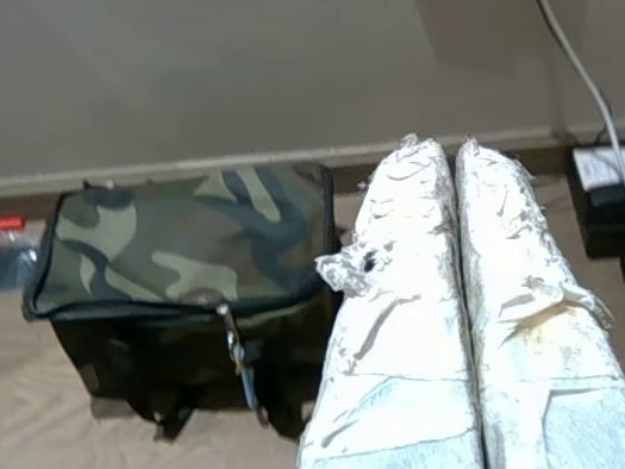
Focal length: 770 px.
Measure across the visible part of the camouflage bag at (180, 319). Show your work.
True size ≈ 27.5 cm
Edges: (179, 181), (181, 427)
Size in pixels = sqrt((181 - 179)^2 + (427 - 181)^2) = 246 px
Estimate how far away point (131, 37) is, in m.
0.911
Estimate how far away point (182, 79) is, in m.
0.954
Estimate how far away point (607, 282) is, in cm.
92.4
